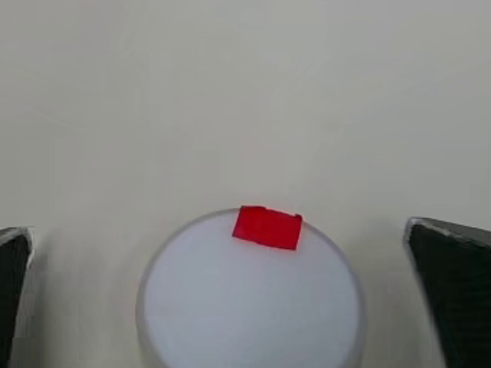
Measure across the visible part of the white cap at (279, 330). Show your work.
Actual size ≈ 3.5 cm
Endpoints: (138, 300), (359, 348)
Size in pixels = √((359 − 138)² + (348 − 300)²) = 226 px
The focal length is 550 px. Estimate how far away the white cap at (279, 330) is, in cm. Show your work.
Distance = focal length × actual size / size in pixels = 550 × 3.5 / 226 = 8.5 cm
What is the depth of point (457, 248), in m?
0.087
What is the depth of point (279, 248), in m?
0.092
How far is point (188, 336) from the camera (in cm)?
8.4
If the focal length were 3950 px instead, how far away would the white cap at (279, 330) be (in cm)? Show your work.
Distance = focal length × actual size / size in pixels = 3950 × 3.5 / 226 = 61.2 cm
